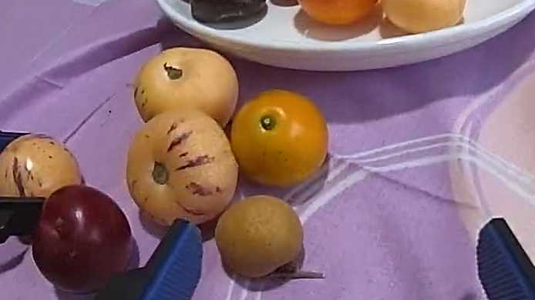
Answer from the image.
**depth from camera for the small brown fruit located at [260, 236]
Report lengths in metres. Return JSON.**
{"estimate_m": 0.15}

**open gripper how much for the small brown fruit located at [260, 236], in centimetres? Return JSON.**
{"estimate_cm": 3}

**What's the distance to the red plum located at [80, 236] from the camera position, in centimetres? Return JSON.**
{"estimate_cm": 14}

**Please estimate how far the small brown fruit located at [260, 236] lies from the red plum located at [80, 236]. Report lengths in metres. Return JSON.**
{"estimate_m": 0.06}

